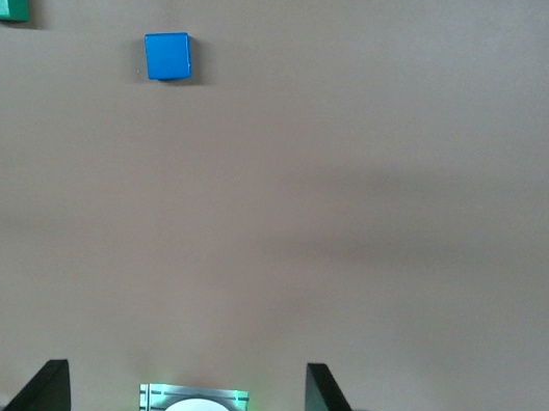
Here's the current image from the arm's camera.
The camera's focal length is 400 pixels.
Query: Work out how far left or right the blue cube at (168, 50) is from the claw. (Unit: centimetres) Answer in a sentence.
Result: In the left-right direction, the blue cube at (168, 50) is displaced from the claw by 4.4 centimetres to the left.
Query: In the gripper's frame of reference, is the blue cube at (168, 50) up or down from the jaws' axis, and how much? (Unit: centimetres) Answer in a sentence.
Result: For the arm to point straight at the blue cube at (168, 50), its up/down shift in gripper coordinates is 22.8 centimetres up.
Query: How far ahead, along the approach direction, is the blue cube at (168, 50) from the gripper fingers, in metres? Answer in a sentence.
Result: The gripper's remaining advance to be level with the blue cube at (168, 50) is 0.333 metres.
